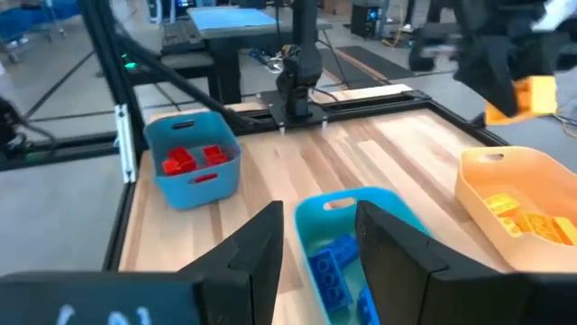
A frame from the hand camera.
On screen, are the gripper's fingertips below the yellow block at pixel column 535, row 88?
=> Yes
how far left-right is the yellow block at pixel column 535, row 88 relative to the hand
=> Right: 22.1 centimeters
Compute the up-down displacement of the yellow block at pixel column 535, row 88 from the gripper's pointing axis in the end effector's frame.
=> Up: 2.6 centimeters
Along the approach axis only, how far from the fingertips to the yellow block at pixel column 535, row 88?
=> 18.7 centimeters
